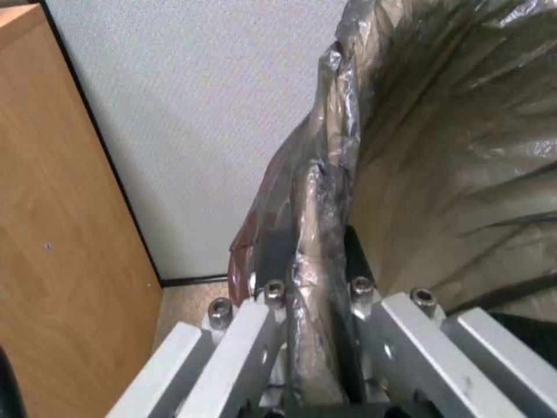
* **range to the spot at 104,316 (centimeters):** 40
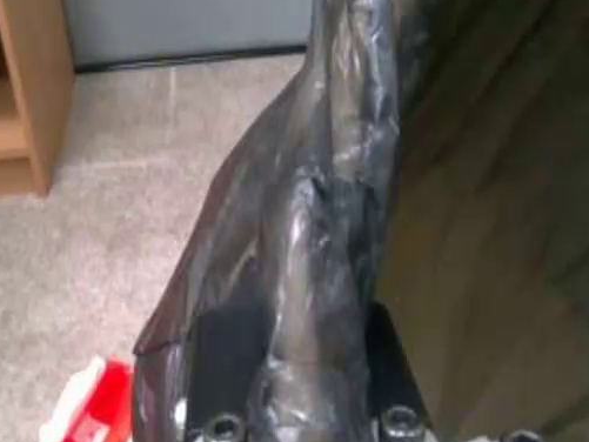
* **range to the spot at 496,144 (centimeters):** 20
